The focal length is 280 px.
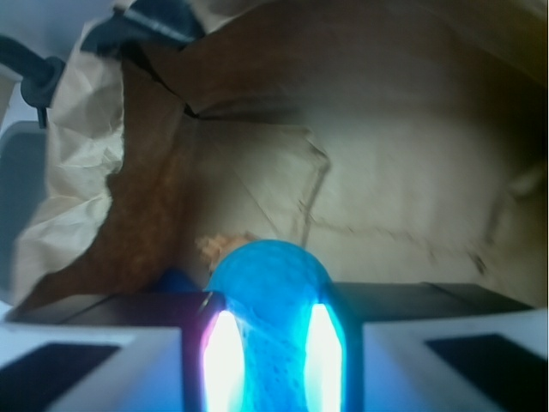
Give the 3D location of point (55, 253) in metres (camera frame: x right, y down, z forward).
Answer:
(-0.063, 0.013, 0.083)

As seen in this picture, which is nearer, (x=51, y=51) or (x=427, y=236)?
(x=427, y=236)

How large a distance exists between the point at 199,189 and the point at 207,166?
0.054ft

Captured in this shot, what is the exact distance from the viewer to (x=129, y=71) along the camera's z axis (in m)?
0.13

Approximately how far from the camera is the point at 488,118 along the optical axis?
15.6 cm

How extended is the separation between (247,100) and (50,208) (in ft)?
0.43

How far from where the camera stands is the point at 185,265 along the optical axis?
0.19 m

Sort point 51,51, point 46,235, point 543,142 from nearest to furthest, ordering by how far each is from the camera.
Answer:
point 46,235 → point 543,142 → point 51,51

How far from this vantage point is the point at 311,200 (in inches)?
7.07

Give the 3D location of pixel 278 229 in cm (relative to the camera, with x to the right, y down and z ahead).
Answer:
(1.1, 1.2, 18.1)

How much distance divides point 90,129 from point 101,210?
2.8 centimetres

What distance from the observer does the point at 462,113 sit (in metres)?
0.16

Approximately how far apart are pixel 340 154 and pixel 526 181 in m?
0.11

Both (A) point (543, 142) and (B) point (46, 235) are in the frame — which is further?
(A) point (543, 142)

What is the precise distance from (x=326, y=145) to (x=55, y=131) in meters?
0.14

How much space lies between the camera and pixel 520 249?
5.88 inches

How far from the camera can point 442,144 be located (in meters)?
0.17

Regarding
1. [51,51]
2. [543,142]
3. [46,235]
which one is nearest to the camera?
[46,235]

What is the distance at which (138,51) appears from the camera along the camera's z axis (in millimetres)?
125

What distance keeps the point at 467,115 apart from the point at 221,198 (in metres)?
0.16

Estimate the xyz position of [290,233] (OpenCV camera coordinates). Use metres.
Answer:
(0.019, 0.015, 0.179)

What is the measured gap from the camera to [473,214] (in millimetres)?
158
